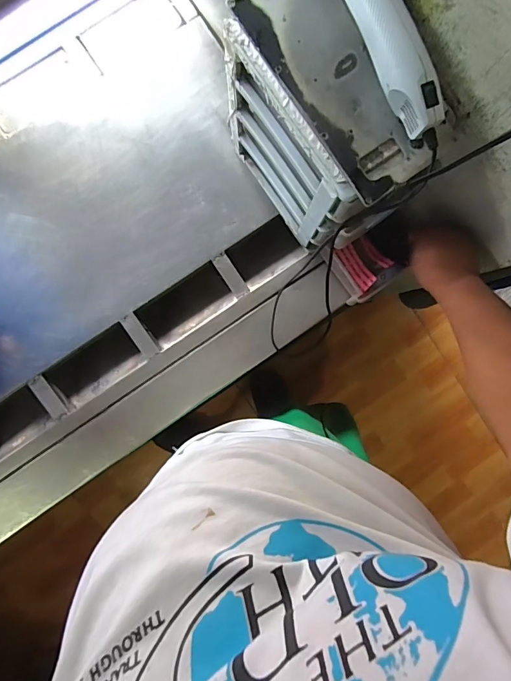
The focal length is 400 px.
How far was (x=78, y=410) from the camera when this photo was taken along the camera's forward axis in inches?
25.89

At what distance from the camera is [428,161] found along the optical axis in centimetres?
39.1

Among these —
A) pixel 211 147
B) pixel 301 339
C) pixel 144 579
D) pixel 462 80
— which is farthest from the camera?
pixel 301 339

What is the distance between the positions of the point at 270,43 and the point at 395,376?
963 millimetres

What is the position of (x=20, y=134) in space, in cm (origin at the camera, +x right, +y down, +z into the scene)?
(-34.5, -30.5, 63.7)

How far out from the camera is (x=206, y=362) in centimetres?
65.1

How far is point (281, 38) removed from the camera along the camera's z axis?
0.393m

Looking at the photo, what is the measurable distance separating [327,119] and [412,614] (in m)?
0.406

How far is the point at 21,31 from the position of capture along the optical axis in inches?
24.68

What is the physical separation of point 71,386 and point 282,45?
0.572m

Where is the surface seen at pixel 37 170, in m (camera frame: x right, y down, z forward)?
(-0.325, -0.255, 0.641)

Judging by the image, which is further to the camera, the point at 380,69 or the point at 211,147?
the point at 211,147

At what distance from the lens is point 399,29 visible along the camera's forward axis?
0.351 m

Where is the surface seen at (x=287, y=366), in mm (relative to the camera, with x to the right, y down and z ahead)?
(99, 81, 1210)

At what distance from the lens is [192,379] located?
65.6 centimetres

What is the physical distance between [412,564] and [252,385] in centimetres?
100.5

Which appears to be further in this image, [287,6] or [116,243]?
[116,243]

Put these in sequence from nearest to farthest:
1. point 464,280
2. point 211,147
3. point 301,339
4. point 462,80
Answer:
point 462,80 → point 464,280 → point 211,147 → point 301,339

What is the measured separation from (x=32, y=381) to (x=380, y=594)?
0.610 metres

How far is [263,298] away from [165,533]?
417mm

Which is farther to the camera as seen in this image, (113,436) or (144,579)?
(113,436)

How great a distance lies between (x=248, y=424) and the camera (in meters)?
0.527

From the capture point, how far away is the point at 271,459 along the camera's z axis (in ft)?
1.084
